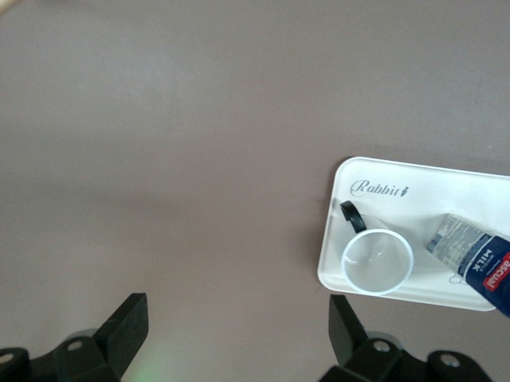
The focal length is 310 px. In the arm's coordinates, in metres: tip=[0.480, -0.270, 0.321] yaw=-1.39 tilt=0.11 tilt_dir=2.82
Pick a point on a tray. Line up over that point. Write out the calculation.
Tray: at (414, 179)
Where the gripper would land: (261, 195)
Error right in the picture ≈ 0.235 m
Error up in the picture ≈ 0.025 m
Picture right, in the arm's axes = (cos(yaw), sin(yaw)) = (cos(-1.39), sin(-1.39)) = (0.180, -0.984)
Picture up, in the arm's axes = (-sin(yaw), cos(yaw)) = (0.984, 0.180)
Move = error right × picture right + error up × picture up = 0.235 × (0.180, -0.984) + 0.025 × (0.984, 0.180) = (0.067, -0.227) m
Target = tip + move = (0.480, -0.270) + (0.067, -0.227) = (0.547, -0.497) m
Distance to move = √(0.067² + (-0.227)²) = 0.237 m
Lined up to begin with (within 0.02 m)? 0.237 ≥ 0.02, so no
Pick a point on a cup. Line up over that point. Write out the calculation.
Cup: at (377, 261)
Where the gripper would land: (261, 195)
Error right in the picture ≈ 0.185 m
Error up in the picture ≈ -0.108 m
Picture right, in the arm's axes = (cos(yaw), sin(yaw)) = (cos(-1.39), sin(-1.39)) = (0.180, -0.984)
Picture up, in the arm's axes = (-sin(yaw), cos(yaw)) = (0.984, 0.180)
Move = error right × picture right + error up × picture up = 0.185 × (0.180, -0.984) + (-0.108) × (0.984, 0.180) = (-0.073, -0.201) m
Target = tip + move = (0.480, -0.270) + (-0.073, -0.201) = (0.407, -0.471) m
Distance to move = √((-0.073)² + (-0.201)²) = 0.214 m
Lined up to begin with (within 0.02 m)? 0.214 ≥ 0.02, so no
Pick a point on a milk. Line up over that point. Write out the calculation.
Milk: at (479, 263)
Where the gripper would land: (261, 195)
Error right in the picture ≈ 0.268 m
Error up in the picture ≈ -0.062 m
Picture right, in the arm's axes = (cos(yaw), sin(yaw)) = (cos(-1.39), sin(-1.39)) = (0.180, -0.984)
Picture up, in the arm's axes = (-sin(yaw), cos(yaw)) = (0.984, 0.180)
Move = error right × picture right + error up × picture up = 0.268 × (0.180, -0.984) + (-0.062) × (0.984, 0.180) = (-0.013, -0.275) m
Target = tip + move = (0.480, -0.270) + (-0.013, -0.275) = (0.467, -0.545) m
Distance to move = √((-0.013)² + (-0.275)²) = 0.275 m
Lined up to begin with (within 0.02 m)? 0.275 ≥ 0.02, so no
